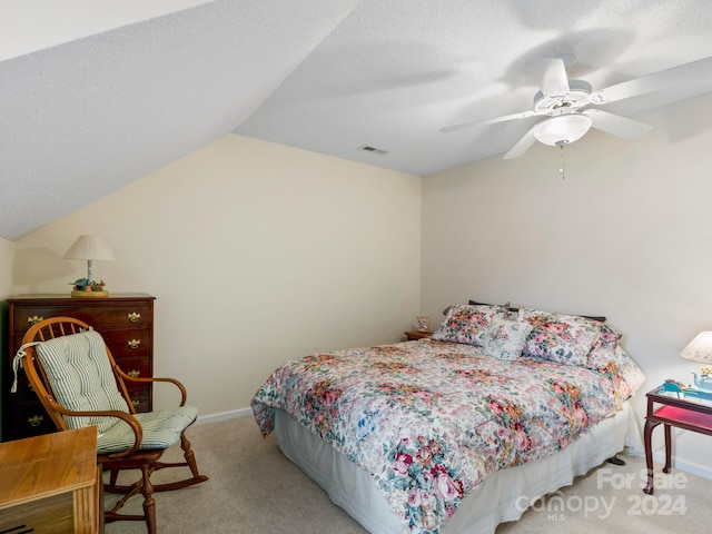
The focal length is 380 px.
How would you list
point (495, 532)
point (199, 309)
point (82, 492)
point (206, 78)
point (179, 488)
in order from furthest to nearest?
point (199, 309), point (179, 488), point (495, 532), point (206, 78), point (82, 492)

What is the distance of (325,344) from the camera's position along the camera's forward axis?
3971mm

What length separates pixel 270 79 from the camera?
2100 mm

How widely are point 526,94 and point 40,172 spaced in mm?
2702

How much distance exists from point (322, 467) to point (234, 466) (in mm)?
707

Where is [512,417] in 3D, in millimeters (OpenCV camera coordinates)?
(788, 760, 1920)

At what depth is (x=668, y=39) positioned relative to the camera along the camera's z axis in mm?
1952

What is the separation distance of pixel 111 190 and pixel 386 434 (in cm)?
253

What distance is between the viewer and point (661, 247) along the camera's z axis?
8.91 feet

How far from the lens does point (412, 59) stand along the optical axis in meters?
2.13

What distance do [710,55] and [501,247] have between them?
200 cm

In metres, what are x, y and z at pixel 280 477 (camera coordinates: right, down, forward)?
(-0.48, 1.34, 2.42)

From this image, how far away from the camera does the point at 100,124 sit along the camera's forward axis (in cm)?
139

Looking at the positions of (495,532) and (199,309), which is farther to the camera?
(199,309)

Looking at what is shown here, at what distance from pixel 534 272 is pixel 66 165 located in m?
3.46

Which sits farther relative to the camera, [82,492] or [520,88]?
[520,88]

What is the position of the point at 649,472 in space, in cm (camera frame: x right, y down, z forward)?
(176, 123, 228)

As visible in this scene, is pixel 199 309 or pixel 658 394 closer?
pixel 658 394

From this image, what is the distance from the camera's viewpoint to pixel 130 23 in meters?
0.84

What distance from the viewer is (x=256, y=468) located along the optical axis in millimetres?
2535

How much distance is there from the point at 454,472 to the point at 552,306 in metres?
2.26

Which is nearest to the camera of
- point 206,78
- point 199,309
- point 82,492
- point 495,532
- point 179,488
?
point 82,492

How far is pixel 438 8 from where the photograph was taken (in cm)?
172
